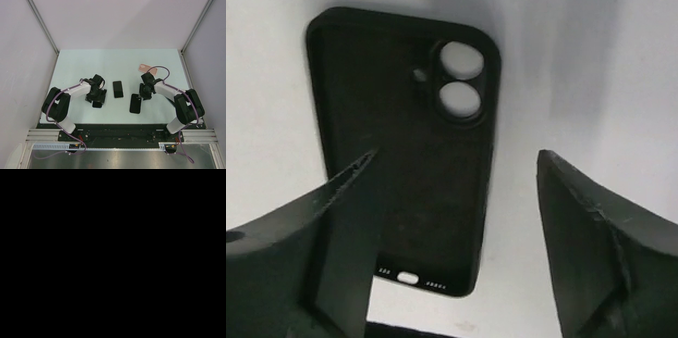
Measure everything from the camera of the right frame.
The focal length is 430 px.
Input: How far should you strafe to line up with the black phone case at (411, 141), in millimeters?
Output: left by 22
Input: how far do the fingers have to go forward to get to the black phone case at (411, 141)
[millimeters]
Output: 25
